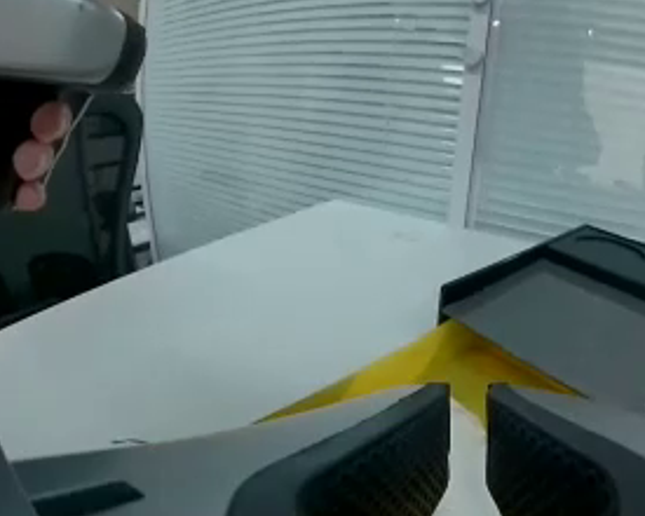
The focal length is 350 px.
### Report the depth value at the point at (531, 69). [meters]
Looks like 0.395m.

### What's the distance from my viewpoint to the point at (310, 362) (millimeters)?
Close to 307mm.

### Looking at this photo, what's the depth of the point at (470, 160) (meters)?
It's 0.498m away.

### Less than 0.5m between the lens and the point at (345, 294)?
Yes

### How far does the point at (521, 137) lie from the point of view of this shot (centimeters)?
I'd estimate 44.0cm.

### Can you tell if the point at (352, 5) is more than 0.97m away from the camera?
No

